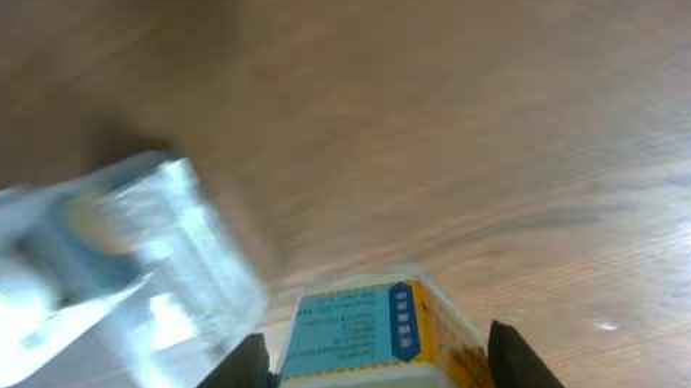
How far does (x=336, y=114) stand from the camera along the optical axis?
0.746 feet

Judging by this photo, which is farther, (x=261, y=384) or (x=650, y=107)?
(x=650, y=107)

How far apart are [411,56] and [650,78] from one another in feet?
0.327

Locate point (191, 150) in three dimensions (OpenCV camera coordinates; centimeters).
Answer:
(-8.2, -2.3, 25.3)

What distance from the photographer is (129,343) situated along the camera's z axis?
0.322 m

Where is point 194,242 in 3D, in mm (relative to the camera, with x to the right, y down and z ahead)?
(-73, 23, 230)

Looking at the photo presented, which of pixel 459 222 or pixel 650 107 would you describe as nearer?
pixel 650 107

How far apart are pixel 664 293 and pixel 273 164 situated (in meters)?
0.203

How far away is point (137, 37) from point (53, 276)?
0.123 metres

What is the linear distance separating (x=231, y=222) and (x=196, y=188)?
0.027m

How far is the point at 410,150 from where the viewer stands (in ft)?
0.742

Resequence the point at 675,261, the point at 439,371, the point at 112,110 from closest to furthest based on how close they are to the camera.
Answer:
1. the point at 439,371
2. the point at 675,261
3. the point at 112,110

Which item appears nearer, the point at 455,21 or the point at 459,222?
the point at 455,21

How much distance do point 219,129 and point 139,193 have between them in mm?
54

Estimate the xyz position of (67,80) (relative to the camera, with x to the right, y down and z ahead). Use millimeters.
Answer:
(-148, -61, 254)

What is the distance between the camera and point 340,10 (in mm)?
209

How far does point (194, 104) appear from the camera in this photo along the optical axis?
242 millimetres

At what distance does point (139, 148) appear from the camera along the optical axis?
260mm

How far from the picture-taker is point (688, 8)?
179 millimetres

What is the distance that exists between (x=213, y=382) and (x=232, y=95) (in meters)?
0.184

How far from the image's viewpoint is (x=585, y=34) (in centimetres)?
19.1

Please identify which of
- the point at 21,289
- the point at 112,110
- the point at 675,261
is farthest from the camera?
the point at 112,110

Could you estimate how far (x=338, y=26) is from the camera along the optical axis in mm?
211
